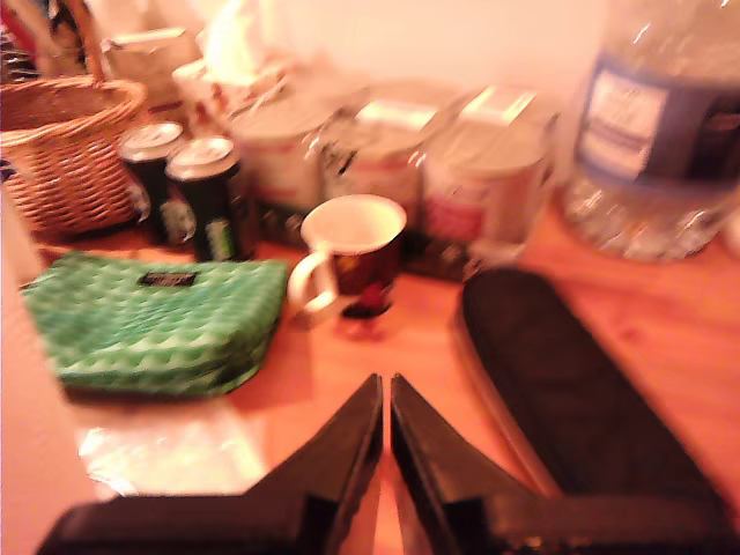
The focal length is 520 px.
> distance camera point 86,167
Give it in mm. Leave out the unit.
517
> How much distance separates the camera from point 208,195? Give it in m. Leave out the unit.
0.461
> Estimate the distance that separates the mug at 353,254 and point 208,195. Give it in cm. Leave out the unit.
15.1
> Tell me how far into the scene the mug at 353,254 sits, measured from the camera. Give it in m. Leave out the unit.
0.406
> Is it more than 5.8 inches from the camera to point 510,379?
yes
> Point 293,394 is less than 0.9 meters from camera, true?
yes
